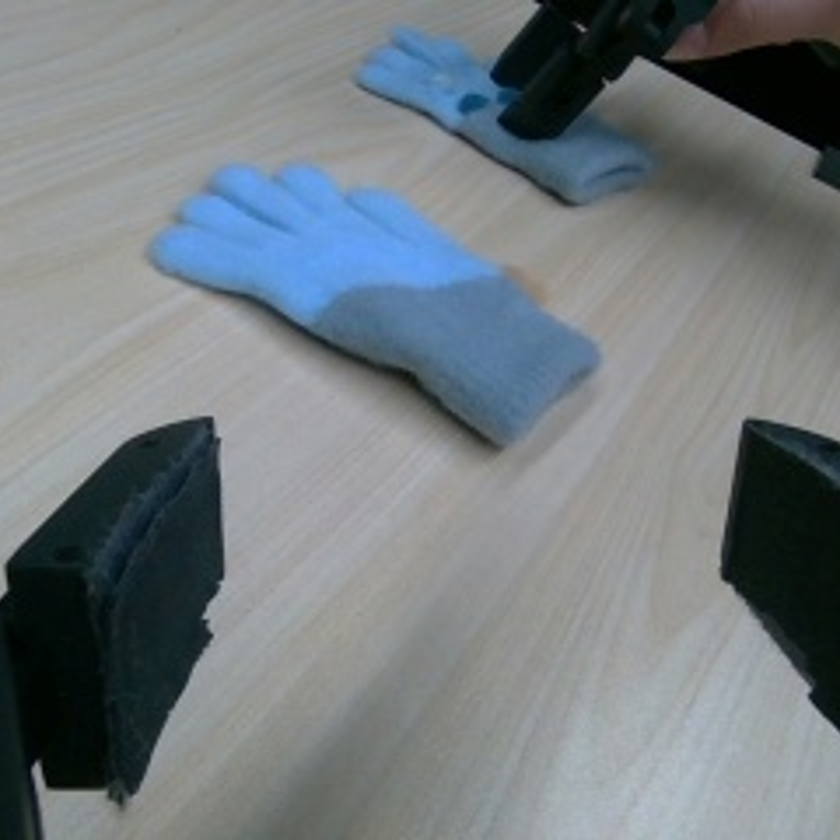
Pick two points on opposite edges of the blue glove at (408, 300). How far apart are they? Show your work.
True size: about 13.2 cm
Edges: (203, 193), (572, 386)
Apparent size = sqrt((572 - 203)^2 + (386 - 193)^2) = 416 px
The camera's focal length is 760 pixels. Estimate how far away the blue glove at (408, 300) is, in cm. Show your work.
Depth = focal length * true size / apparent size = 760 * 13.2 / 416 = 24.1 cm
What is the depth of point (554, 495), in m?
0.205
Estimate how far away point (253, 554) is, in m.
0.171
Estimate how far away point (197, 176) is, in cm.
25.9
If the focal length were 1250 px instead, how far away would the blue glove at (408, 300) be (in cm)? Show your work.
Depth = focal length * true size / apparent size = 1250 * 13.2 / 416 = 39.7 cm
